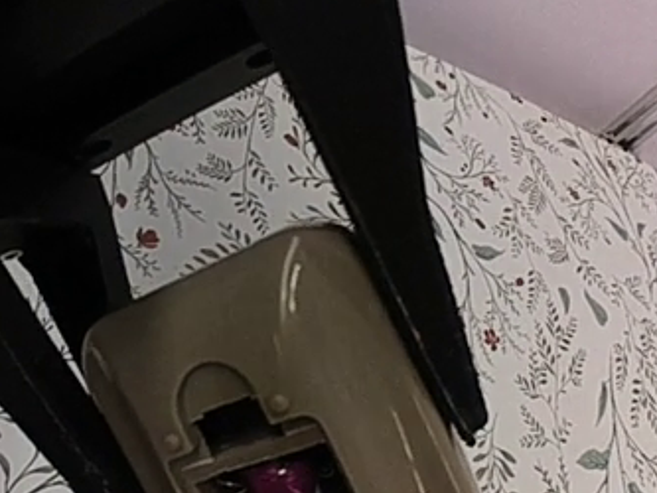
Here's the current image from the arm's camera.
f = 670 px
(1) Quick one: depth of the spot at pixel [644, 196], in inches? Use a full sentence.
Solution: From the lens, the spot at pixel [644, 196] is about 25.6 inches away.
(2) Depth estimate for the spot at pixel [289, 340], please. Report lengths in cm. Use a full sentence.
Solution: Seen from the camera, the spot at pixel [289, 340] lies at a depth of 8.2 centimetres.
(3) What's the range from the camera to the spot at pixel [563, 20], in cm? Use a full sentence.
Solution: In camera coordinates, the spot at pixel [563, 20] has a depth of 61.3 centimetres.
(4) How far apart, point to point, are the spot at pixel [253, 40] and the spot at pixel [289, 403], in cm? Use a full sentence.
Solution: The estimated distance from the spot at pixel [289, 403] to the spot at pixel [253, 40] is 6.7 centimetres.
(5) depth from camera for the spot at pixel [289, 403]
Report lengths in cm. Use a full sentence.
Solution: From the viewpoint of this photo, the spot at pixel [289, 403] is 8.3 centimetres away.
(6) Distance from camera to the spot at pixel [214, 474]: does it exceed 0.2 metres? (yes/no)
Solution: no
